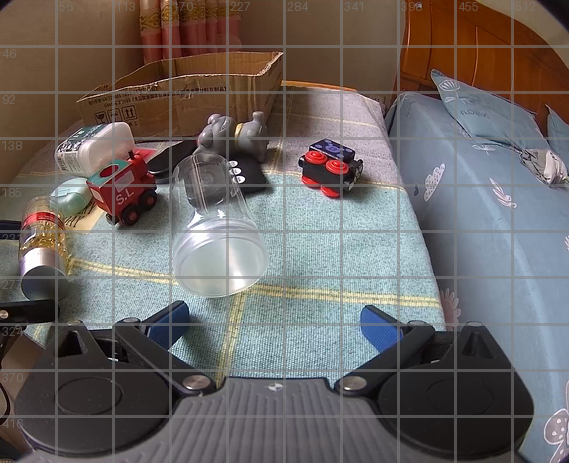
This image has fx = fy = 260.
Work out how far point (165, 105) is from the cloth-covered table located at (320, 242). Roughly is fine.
23 cm
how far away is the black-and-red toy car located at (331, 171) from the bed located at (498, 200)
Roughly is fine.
51 cm
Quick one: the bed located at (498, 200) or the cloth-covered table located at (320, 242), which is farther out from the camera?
The bed
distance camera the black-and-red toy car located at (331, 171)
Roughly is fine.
21 cm
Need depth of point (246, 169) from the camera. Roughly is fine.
23 cm
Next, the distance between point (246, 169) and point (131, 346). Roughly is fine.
19 cm
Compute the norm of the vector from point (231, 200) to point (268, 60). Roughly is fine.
41 cm
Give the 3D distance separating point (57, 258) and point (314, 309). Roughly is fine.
18 cm
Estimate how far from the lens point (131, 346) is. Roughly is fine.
7 cm
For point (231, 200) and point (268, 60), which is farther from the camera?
Point (268, 60)
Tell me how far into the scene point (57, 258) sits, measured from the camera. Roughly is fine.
14 cm
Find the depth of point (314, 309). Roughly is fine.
16 cm
